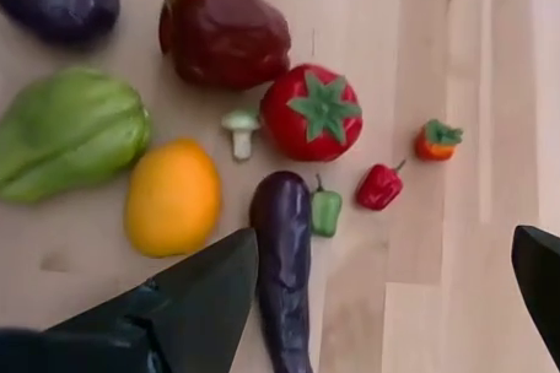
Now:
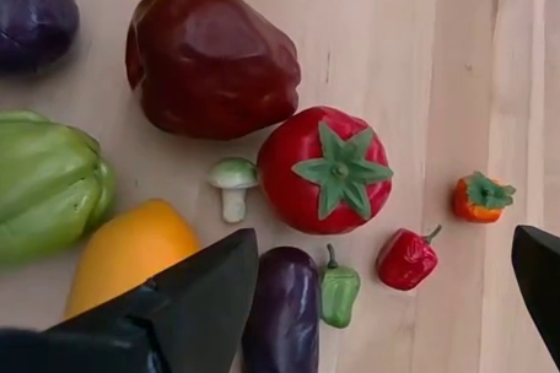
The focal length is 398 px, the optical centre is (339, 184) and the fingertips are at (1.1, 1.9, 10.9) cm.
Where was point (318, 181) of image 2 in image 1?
[306, 114]
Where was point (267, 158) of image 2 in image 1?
[267, 104]
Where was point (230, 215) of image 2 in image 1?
[239, 152]
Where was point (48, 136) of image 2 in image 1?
[107, 83]
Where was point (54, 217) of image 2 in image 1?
[116, 141]
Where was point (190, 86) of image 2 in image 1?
[211, 46]
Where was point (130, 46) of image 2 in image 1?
[163, 21]
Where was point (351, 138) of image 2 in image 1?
[330, 83]
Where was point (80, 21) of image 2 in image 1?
[121, 6]
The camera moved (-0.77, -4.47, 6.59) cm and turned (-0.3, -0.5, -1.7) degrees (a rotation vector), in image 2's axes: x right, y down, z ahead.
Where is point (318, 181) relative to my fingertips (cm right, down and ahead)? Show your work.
In image 1: (306, 114)
Lens distortion: small
With the camera's turn undone = (306, 114) rotated by (0.3, 0.5, 1.7) degrees = (312, 111)
Shift in y = 111 - 181 = -70 px
Pixels from centre = 111 - 184 = -73 px
Depth = (focal length * move down - pixels from centre * move ahead) / shift = (398 * (-4.47) - (-73) * 6.59) / (-70) = (-1779.06 - (-481.07)) / (-70) = -1297.99 / (-70) = 18.5 cm
Right of the camera = (x - centre x) * depth / focal length = (318 - 339) * 18.5 / 398 = -1.0 cm
Down from the camera = (y - centre y) * depth / focal length = (181 - 184) * 18.5 / 398 = -0.1 cm
From the fingertips = (right, down, depth) - fingertips = (-1.0, -0.1, 18.5) - (1.1, 1.9, 10.9) = (-2.1, -2.0, 7.6) cm
Is that point where the fingertips would close? no
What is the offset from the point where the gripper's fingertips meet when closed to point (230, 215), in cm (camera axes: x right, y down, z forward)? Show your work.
In image 1: (239, 152)
Lens distortion: small
With the camera's turn undone = (239, 152) rotated by (0.3, 0.5, 1.7) degrees = (244, 147)
Shift in y = 147 - 215 = -68 px
Pixels from centre = 147 - 184 = -37 px
Depth = (focal length * move down - pixels from centre * move ahead) / shift = (398 * (-4.47) - (-37) * 6.59) / (-68) = (-1779.06 - (-243.83)) / (-68) = -1535.23 / (-68) = 22.6 cm
Right of the camera = (x - centre x) * depth / focal length = (230 - 339) * 22.6 / 398 = -6.2 cm
Down from the camera = (y - centre y) * depth / focal length = (215 - 184) * 22.6 / 398 = 1.8 cm
From the fingertips = (right, down, depth) - fingertips = (-6.2, 1.8, 22.6) - (1.1, 1.9, 10.9) = (-7.3, -0.1, 11.7) cm
Is that point where the fingertips would close? no
